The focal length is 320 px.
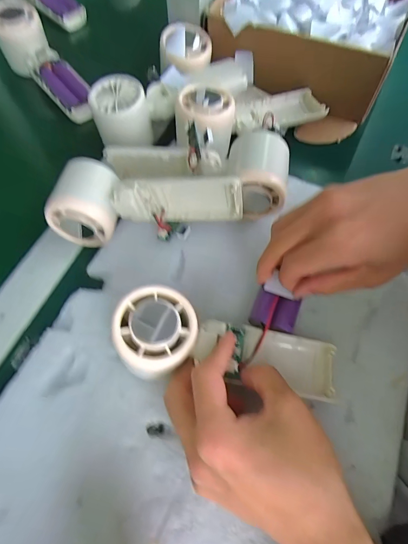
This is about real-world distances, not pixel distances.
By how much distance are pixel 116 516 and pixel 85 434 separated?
56 mm

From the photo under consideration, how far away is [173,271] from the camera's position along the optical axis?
0.287 m

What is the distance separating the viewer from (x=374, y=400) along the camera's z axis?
9.25 inches

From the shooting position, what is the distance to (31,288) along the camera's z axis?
287 mm

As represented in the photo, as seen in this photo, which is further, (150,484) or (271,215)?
(271,215)

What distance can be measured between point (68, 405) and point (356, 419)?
0.213 meters

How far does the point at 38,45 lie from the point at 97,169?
0.238 metres

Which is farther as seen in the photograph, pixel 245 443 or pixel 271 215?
pixel 271 215

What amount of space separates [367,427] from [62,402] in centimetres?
22.5

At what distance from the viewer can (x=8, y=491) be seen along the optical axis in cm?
20.5

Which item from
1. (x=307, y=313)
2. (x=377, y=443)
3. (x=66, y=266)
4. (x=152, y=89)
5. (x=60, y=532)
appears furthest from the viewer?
(x=152, y=89)

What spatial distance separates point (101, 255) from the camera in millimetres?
290

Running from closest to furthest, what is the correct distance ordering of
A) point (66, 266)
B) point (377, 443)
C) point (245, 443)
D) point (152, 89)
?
point (245, 443) → point (377, 443) → point (66, 266) → point (152, 89)

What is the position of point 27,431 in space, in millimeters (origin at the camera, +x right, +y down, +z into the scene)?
(-124, 113, 220)

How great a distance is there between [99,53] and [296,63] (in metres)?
0.316

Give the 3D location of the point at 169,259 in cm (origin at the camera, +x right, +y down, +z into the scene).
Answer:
(-3.2, -1.1, 29.2)

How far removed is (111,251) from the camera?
291 mm

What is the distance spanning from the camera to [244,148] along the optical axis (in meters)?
0.298

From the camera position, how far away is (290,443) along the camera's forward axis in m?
0.165

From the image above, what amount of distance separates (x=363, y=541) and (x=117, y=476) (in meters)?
0.151

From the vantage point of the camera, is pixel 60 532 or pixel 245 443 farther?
pixel 60 532

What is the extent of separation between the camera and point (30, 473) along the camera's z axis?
209 mm

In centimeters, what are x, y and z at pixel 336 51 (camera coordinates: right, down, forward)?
(13.2, -21.7, 32.8)
